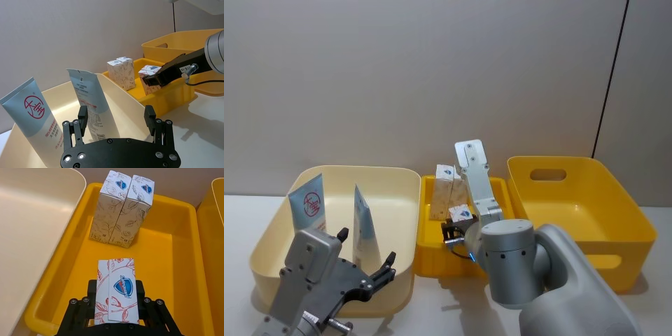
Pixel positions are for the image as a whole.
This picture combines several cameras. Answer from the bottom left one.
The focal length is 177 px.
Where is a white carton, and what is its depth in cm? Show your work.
Position in the image: (117, 278)
Edges: (96, 291), (136, 290)
Size in the image = √((136 − 96)² + (291 − 290)²) = 40 px
Physical size ≈ 3.4 cm
Depth = focal length × physical size ÷ size in the image = 177 × 3.4 ÷ 40 = 15.0 cm
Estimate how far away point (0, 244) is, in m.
0.29
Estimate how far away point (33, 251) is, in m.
0.29
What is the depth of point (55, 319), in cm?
22.8
